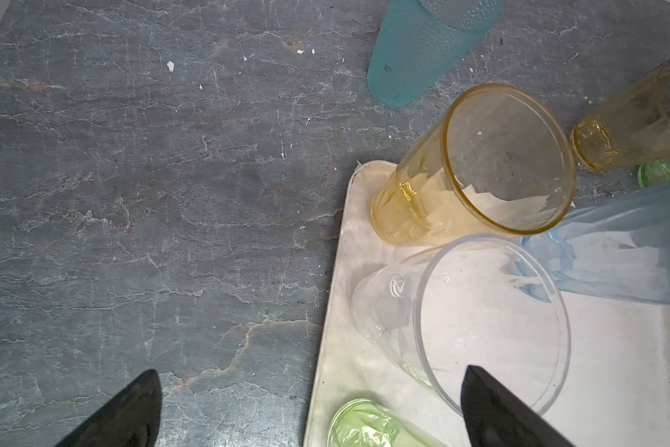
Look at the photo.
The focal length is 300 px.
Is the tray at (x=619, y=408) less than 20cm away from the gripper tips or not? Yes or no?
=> No
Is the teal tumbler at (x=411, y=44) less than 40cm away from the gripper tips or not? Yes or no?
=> Yes
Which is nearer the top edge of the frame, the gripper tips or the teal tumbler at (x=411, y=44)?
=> The teal tumbler at (x=411, y=44)
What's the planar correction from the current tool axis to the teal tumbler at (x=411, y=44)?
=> Right 7.9cm and up 9.4cm
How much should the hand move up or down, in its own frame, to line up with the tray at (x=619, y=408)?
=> Down 20.7cm
